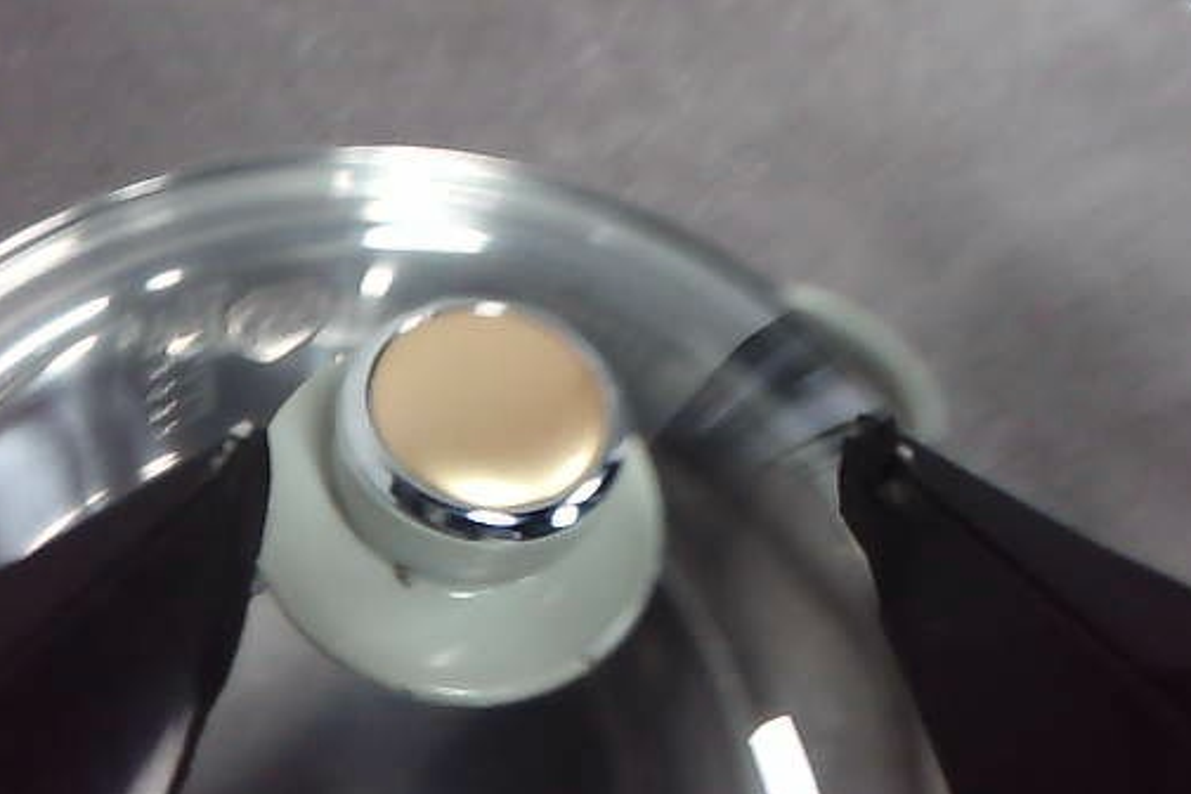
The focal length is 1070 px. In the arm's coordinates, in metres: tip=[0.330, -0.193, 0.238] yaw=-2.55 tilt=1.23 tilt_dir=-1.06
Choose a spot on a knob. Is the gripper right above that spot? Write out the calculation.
Knob: at (485, 454)
Where the gripper would land: (489, 667)
Error right in the image ≈ -0.006 m
Error up in the image ≈ 0.020 m
Image right, in the arm's axes = (cos(yaw), sin(yaw)) = (cos(-2.55), sin(-2.55)) = (-0.830, -0.558)
Image up, in the arm's axes = (-sin(yaw), cos(yaw)) = (0.558, -0.830)
Move = error right × image right + error up × image up = -0.006 × (-0.830, -0.558) + 0.020 × (0.558, -0.830) = (0.016, -0.013) m
New position = tip + move = (0.330, -0.193) + (0.016, -0.013) = (0.346, -0.206) m
Distance to move = √(0.016² + (-0.013)²) = 0.021 m
Lined up (within 0.02 m)? 0.021 ≥ 0.02, so no
